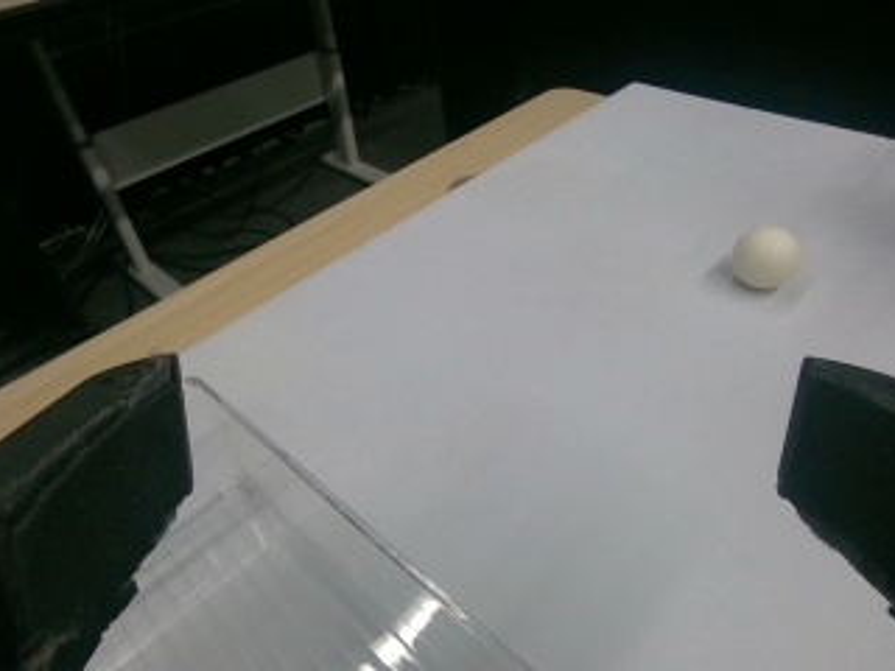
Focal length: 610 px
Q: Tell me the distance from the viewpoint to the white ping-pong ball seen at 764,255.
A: about 37.7 centimeters
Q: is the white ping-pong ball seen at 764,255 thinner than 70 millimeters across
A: yes
